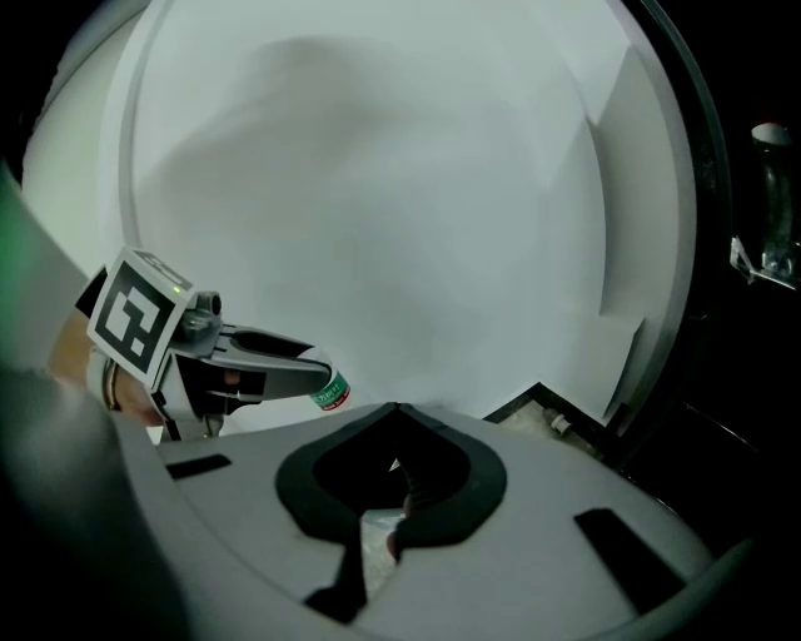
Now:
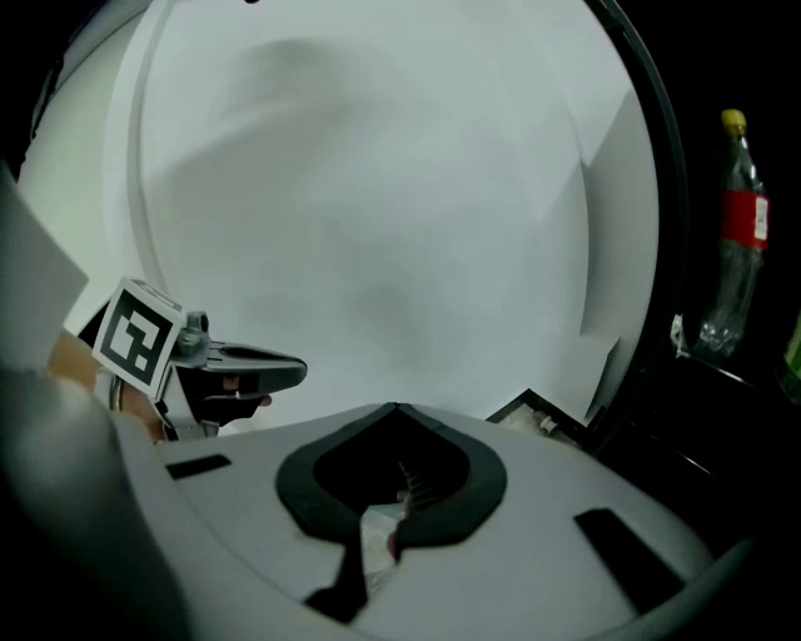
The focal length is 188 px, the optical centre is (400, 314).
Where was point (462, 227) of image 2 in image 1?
[454, 176]
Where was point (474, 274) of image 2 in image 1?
[471, 232]
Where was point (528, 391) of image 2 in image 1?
[538, 385]
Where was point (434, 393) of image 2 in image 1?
[424, 377]
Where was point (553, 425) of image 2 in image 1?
[566, 424]
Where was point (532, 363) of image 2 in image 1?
[543, 352]
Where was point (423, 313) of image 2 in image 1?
[407, 271]
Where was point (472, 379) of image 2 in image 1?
[471, 364]
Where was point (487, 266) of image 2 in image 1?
[486, 224]
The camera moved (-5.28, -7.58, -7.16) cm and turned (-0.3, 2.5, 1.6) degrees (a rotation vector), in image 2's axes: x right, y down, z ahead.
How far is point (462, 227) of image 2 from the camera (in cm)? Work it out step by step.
In image 1: (454, 176)
Lens distortion: too large to triangulate
Depth by eye ≈ 37.8 cm
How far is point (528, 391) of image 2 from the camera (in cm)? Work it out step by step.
In image 1: (538, 385)
Lens distortion: too large to triangulate
Depth by eye ≈ 65.7 cm
